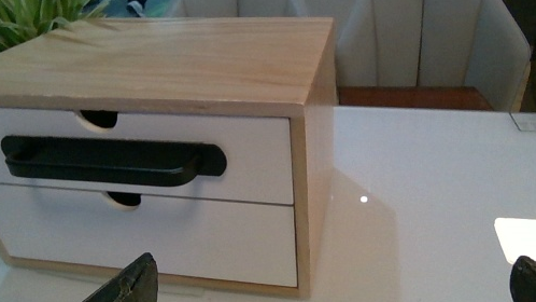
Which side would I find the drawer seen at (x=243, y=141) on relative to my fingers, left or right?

Left.

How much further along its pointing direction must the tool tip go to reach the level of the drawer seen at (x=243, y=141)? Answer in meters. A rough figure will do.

0.23 metres.

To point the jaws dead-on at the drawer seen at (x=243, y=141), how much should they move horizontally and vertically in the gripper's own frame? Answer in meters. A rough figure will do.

Left by 0.05 metres, down by 0.08 metres.

